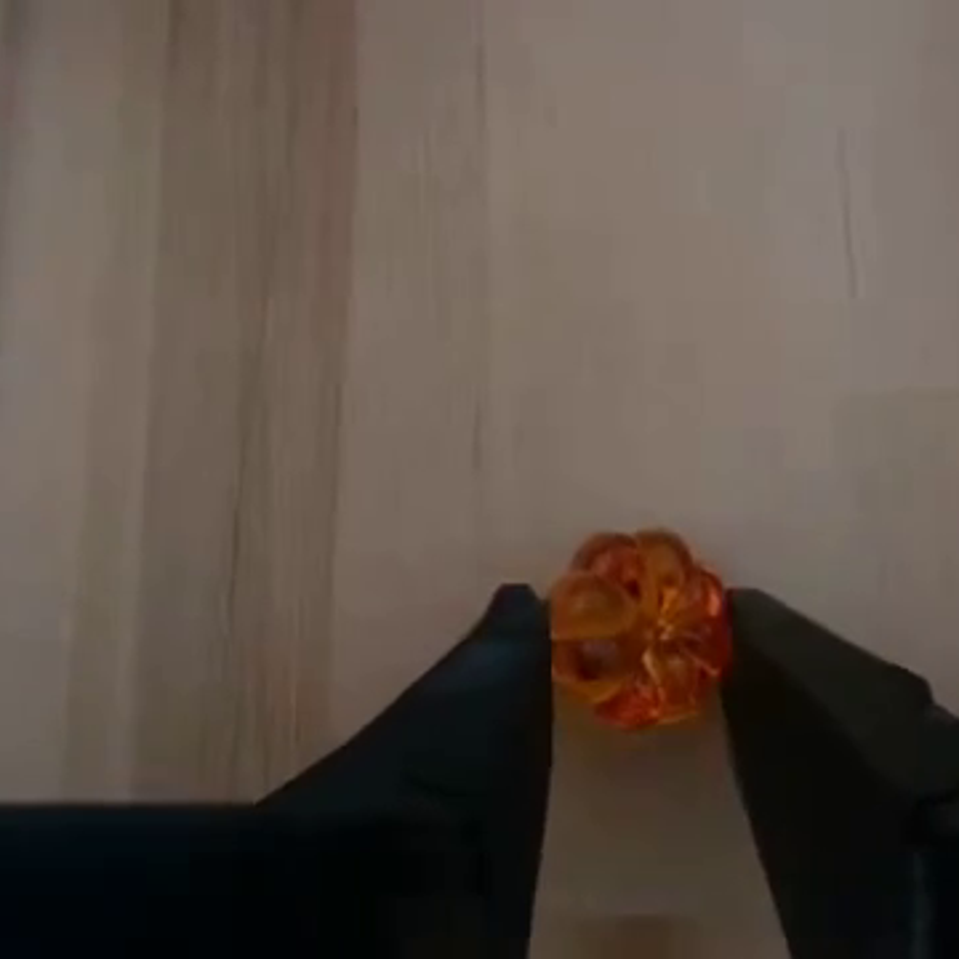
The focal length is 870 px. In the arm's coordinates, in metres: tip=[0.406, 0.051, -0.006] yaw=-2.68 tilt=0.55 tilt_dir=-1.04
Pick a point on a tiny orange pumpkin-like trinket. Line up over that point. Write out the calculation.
Tiny orange pumpkin-like trinket: at (640, 632)
Spot straight below the gripper: (658, 637)
Error right in the picture ≈ -0.003 m
Error up in the picture ≈ 0.000 m
Picture right, in the arm's axes = (cos(yaw), sin(yaw)) = (cos(-2.68), sin(-2.68)) = (-0.895, -0.445)
Picture up, in the arm's axes = (-sin(yaw), cos(yaw)) = (0.445, -0.895)
Move = error right × picture right + error up × picture up = -0.003 × (-0.895, -0.445) + 0.000 × (0.445, -0.895) = (0.003, 0.001) m
Target = tip + move = (0.406, 0.051) + (0.003, 0.001) = (0.409, 0.052) m
Distance to move = √(0.003² + 0.001²) = 0.003 m
Lined up already (within 0.02 m)? 0.003 < 0.02, so yes
